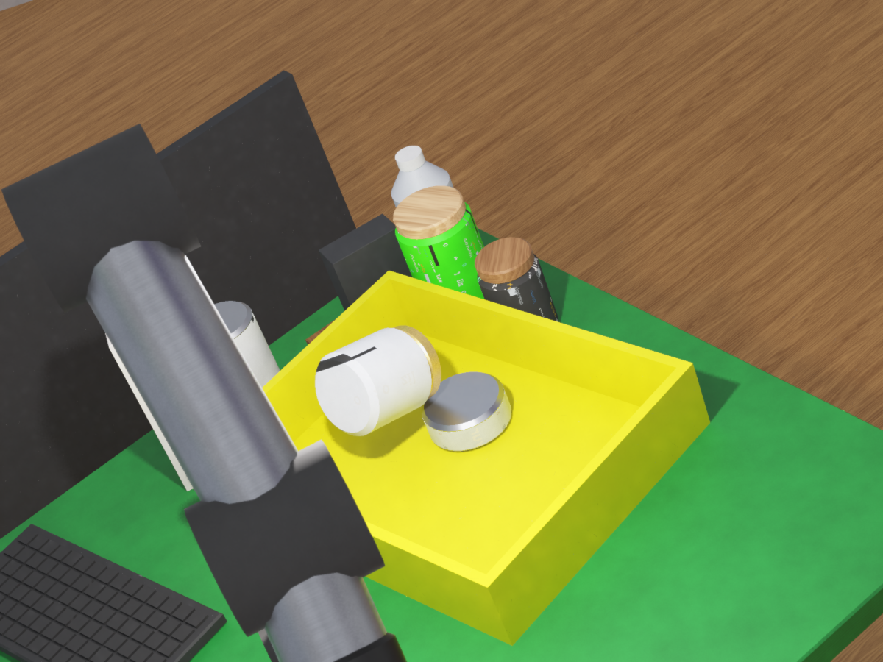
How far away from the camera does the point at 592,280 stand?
3274 millimetres

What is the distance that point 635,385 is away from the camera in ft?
5.650

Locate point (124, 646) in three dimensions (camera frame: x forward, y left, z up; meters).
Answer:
(1.682, 0.293, -0.293)

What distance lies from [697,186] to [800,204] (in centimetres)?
22.1

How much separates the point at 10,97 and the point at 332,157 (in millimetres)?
1147

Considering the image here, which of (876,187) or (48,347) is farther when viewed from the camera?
(876,187)

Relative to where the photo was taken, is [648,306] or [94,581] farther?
[648,306]

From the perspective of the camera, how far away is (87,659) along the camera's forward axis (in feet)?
5.539

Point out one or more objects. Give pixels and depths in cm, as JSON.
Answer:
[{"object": "keyboard", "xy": [91, 607], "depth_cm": 173.9}]

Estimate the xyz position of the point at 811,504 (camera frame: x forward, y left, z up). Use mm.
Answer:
(1579, -322, -151)

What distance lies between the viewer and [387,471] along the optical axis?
70.18 inches

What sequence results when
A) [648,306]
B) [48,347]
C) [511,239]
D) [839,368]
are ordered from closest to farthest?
[511,239] → [48,347] → [839,368] → [648,306]

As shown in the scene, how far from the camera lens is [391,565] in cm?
162.3

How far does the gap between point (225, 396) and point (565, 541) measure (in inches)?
26.07

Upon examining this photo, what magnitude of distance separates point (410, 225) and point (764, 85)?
1.883 m

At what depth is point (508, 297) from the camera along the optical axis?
1.823 metres

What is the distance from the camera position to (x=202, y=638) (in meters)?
1.670

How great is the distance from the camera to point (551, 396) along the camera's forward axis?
179.4cm
